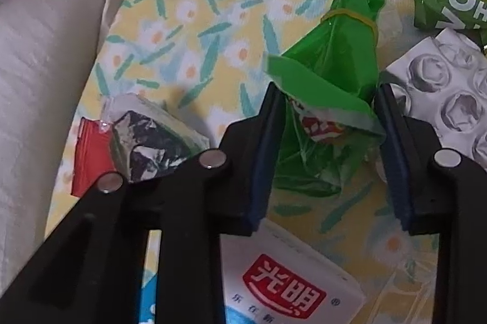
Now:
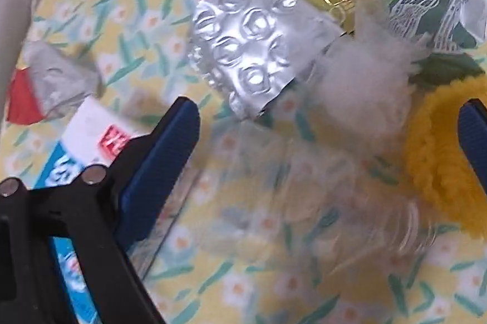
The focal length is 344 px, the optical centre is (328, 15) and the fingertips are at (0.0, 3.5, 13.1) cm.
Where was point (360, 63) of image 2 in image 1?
out of view
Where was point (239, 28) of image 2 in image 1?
[441, 113]
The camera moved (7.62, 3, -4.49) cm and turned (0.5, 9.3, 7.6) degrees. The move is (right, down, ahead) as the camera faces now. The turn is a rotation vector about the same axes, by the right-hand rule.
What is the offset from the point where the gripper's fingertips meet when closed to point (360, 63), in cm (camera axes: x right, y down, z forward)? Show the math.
Same point in image 1: out of view, so can't triangulate
Depth: about 14.7 cm
Right of the camera = (x - centre x) * depth / focal length = (360 - 328) * 14.7 / 344 = 1.4 cm
Down from the camera = (y - centre y) * depth / focal length = (63 - 15) * 14.7 / 344 = 2.1 cm
From the fingertips = (right, down, depth) - fingertips = (1.4, 2.1, 14.7) - (0.0, 3.5, 13.1) = (1.4, -1.4, 1.6) cm
Between the fingers? no
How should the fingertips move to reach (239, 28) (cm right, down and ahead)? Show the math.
Same point in image 1: (441, 113)
Lens distortion: noticeable, but triangulation still works here
Corrected for the turn = (441, 113) rotated by (-0.5, -9.3, -7.6) degrees = (394, 101)
Parallax in x = 394 - 239 = 155 px
Pixels from centre = 394 - 328 = 66 px
Depth = (focal length * move right - pixels from centre * move ahead) / parallax = (344 * 7.62 - 66 * (-4.49)) / 155 = (2621.28 - (-296.34)) / 155 = 2917.62 / 155 = 18.8 cm
Right of the camera = (x - centre x) * depth / focal length = (239 - 328) * 18.8 / 344 = -4.9 cm
Down from the camera = (y - centre y) * depth / focal length = (28 - 15) * 18.8 / 344 = 0.7 cm
From the fingertips = (right, down, depth) - fingertips = (-4.9, 0.7, 18.8) - (0.0, 3.5, 13.1) = (-4.9, -2.8, 5.7) cm
Between the fingers? no
